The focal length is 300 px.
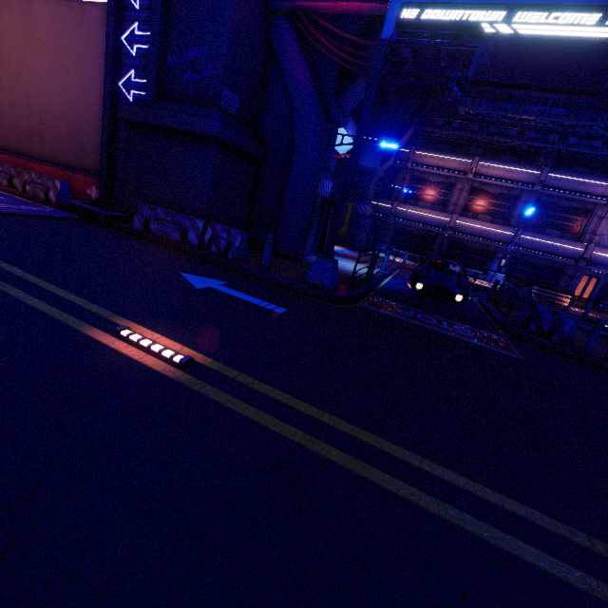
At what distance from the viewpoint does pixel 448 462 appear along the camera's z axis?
325 cm

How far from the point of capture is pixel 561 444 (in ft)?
13.6

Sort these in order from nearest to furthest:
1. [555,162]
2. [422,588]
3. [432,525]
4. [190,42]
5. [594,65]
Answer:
[422,588] < [432,525] < [594,65] < [190,42] < [555,162]

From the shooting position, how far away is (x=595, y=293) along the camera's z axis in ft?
85.2

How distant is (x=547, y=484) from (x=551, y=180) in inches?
1097

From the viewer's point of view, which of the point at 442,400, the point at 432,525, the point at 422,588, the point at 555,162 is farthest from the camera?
the point at 555,162

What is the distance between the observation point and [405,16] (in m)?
7.14

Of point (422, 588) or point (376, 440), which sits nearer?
point (422, 588)

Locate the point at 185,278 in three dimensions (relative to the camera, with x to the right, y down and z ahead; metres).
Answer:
(-2.77, -0.59, 7.13)

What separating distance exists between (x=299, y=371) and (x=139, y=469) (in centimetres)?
234

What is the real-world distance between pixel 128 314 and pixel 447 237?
1096 inches

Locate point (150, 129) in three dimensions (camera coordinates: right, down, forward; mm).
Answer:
(-5453, -6196, 10805)

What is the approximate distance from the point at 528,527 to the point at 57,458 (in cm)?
391

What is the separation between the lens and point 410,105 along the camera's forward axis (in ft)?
74.2

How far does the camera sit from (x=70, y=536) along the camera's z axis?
1809 mm

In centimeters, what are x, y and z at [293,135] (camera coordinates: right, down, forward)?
(-43, -657, 1185)

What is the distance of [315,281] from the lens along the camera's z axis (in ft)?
29.0

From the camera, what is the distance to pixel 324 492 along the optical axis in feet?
8.26

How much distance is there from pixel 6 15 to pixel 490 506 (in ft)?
73.7

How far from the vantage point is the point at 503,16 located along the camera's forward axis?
6488 millimetres

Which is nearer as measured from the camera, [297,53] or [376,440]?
[376,440]

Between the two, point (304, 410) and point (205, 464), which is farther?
point (304, 410)

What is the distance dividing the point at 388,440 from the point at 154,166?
11.9 metres
